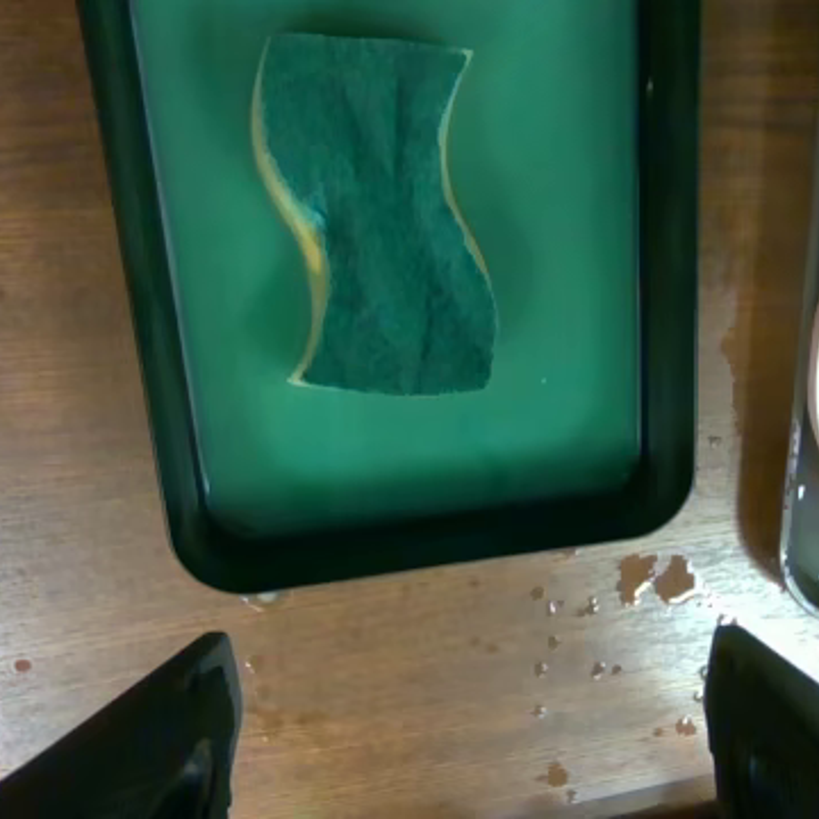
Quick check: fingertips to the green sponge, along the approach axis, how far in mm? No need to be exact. 182 mm
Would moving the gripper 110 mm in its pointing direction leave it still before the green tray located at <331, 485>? yes
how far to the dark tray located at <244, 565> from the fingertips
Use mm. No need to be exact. 197 mm
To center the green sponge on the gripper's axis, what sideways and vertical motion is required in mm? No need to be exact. 39 mm to the left / 60 mm up
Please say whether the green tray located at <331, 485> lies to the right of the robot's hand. no
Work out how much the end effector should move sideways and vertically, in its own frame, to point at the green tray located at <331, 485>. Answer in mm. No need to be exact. 57 mm to the left / 81 mm down
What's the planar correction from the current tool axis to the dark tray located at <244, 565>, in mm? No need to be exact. 85 mm to the left / 98 mm down
